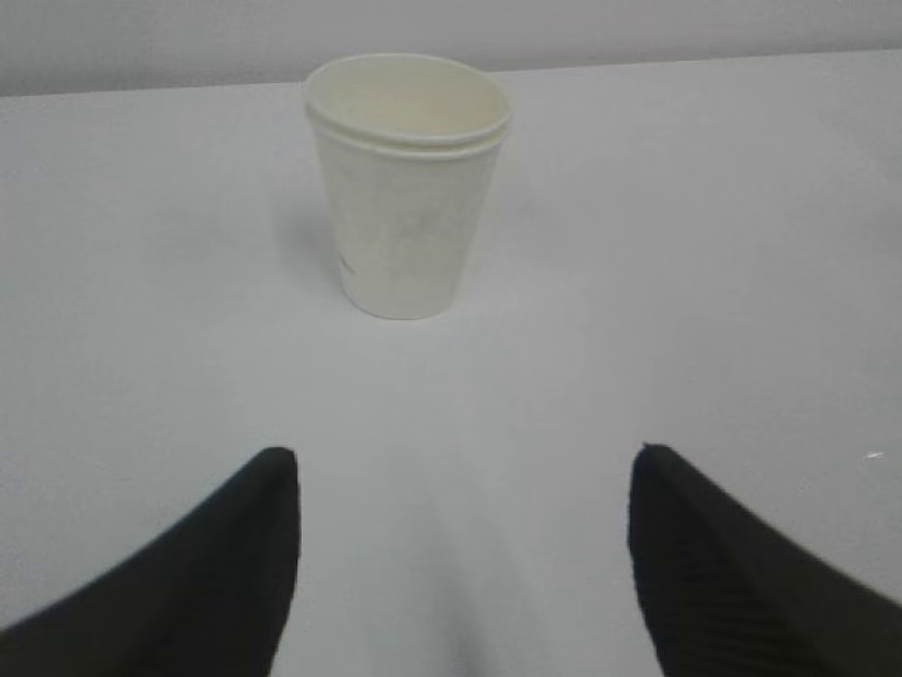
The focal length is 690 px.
Determine whether the paper cup is narrower than 40 mm.
Nope.

Can u tell how long the paper cup is
~107 mm.

Estimate depth: the paper cup.
~243 mm.

